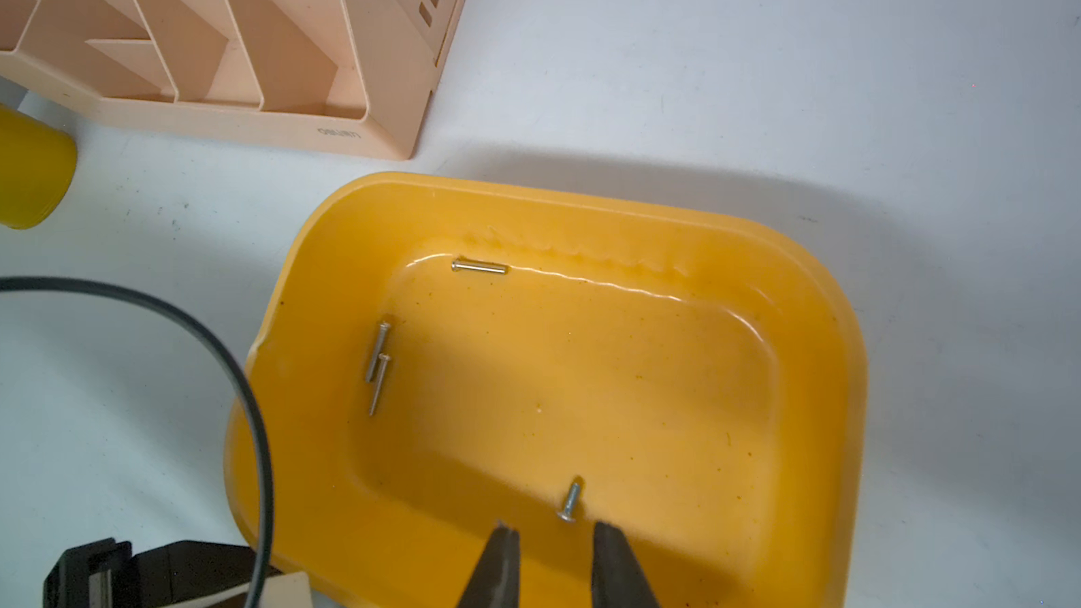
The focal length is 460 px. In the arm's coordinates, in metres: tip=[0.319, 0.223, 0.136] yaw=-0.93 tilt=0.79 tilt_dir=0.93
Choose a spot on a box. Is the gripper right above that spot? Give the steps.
Box: pixel (568, 204)
Spot straight below the gripper: (622, 489)
Error right in the image ≈ -0.008 m
Error up in the image ≈ 0.106 m
Image right, in the arm's axes = (cos(yaw), sin(yaw)) = (cos(-0.93), sin(-0.93)) = (0.598, -0.802)
Image up, in the arm's axes = (-sin(yaw), cos(yaw)) = (0.802, 0.598)
Move = error right · image right + error up · image up = -0.008 · (0.598, -0.802) + 0.106 · (0.802, 0.598) = (0.080, 0.070) m
Goal = tip + move = (0.319, 0.223) + (0.080, 0.070) = (0.399, 0.293) m
Distance to move = √(0.080² + 0.070²) = 0.106 m
Lined up (within 0.02 m)? 0.106 ≥ 0.02, so no
